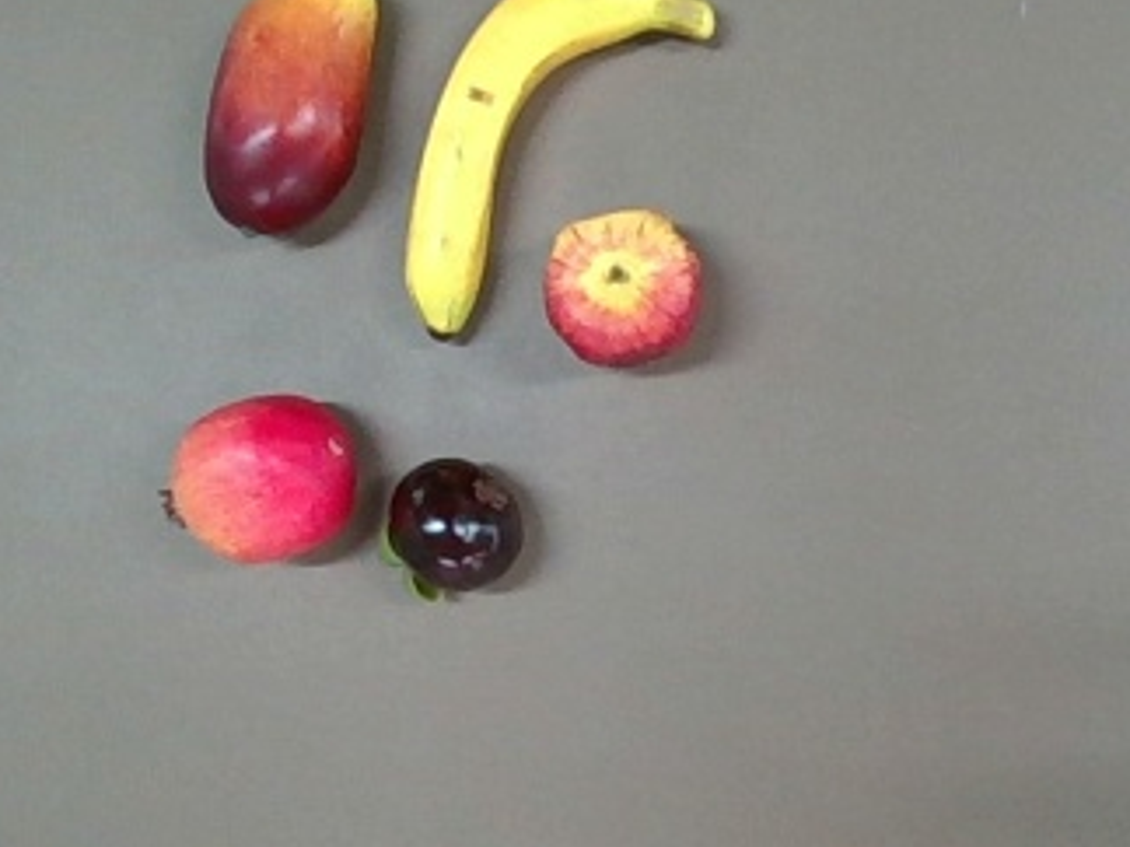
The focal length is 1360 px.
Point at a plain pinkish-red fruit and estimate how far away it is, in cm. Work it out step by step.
Position in the image: (264, 491)
Endpoints: (173, 479), (355, 479)
Size in pixels = 355 - 173 = 182 px
Physical size: about 7.7 cm
Depth = focal length * physical size / size in pixels = 1360 * 7.7 / 182 = 57.5 cm
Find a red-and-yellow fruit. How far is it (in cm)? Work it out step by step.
Position in the image: (285, 117)
Endpoints: (213, 82), (364, 112)
Size in pixels = sqrt((364 - 213)^2 + (112 - 82)^2) = 154 px
Physical size: about 6.4 cm
Depth = focal length * physical size / size in pixels = 1360 * 6.4 / 154 = 56.5 cm
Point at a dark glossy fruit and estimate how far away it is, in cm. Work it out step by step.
Position in the image: (456, 519)
Endpoints: (386, 526), (523, 526)
Size in pixels = 523 - 386 = 137 px
Physical size: about 6.0 cm
Depth = focal length * physical size / size in pixels = 1360 * 6.0 / 137 = 59.6 cm
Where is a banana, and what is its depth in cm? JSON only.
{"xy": [582, 8], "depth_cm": 59.5}
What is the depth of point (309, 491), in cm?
59.2
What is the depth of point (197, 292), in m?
0.643
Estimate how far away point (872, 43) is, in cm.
62.4
